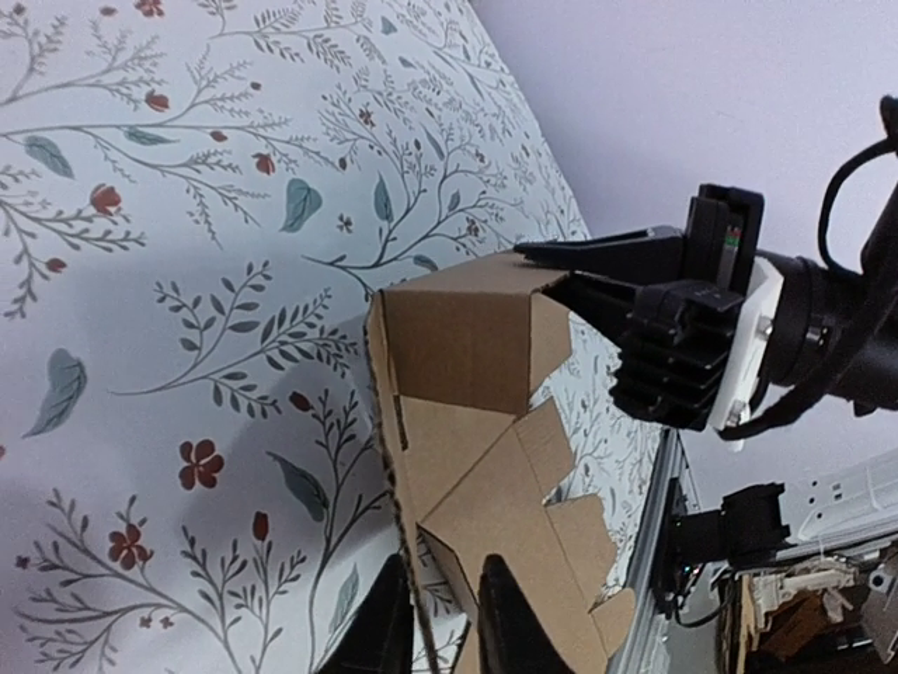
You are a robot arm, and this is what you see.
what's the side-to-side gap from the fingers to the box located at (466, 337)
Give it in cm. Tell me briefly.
Just about 0.7 cm to the right.
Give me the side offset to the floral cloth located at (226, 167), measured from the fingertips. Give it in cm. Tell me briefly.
9.0 cm to the left.
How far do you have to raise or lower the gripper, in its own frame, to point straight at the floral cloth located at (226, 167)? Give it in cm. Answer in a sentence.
Move 7.3 cm up.
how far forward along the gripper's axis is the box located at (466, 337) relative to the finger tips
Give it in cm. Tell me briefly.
8.3 cm forward.
